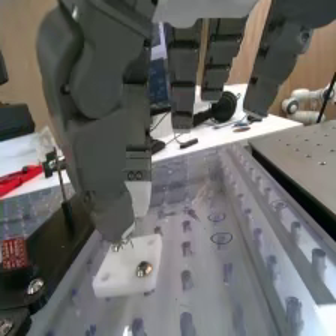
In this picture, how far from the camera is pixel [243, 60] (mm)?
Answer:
2243 millimetres.
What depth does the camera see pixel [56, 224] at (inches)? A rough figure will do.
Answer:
8 inches.
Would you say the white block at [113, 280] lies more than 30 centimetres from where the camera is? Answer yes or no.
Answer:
No.
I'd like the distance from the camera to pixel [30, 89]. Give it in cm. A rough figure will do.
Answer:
261 centimetres.
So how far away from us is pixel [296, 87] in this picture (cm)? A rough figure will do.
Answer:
233 centimetres.
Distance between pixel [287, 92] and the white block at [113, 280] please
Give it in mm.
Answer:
2700 millimetres.
